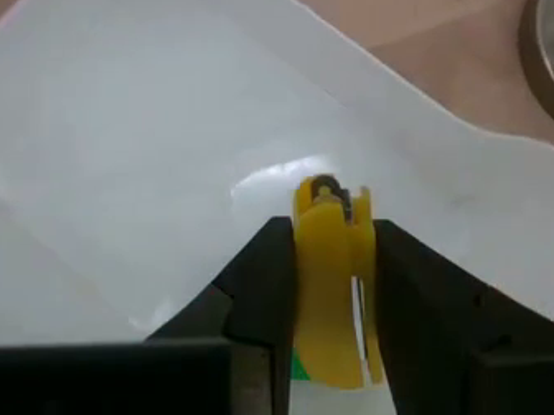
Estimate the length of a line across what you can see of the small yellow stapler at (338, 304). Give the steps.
Physical size ≈ 3.8 cm
Endpoints: (338, 181), (338, 386)
Apparent size = 386 − 181 = 205 px
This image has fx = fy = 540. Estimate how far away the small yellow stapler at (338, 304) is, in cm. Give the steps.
Distance from the camera = focal length × physical size ÷ apparent size = 540 × 3.8 ÷ 205 = 10.0 cm
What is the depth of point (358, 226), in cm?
9.5
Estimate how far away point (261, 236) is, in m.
0.095
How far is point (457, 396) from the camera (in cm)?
6.3
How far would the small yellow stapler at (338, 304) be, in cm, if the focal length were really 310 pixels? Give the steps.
Distance from the camera = focal length × physical size ÷ apparent size = 310 × 3.8 ÷ 205 = 5.7 cm
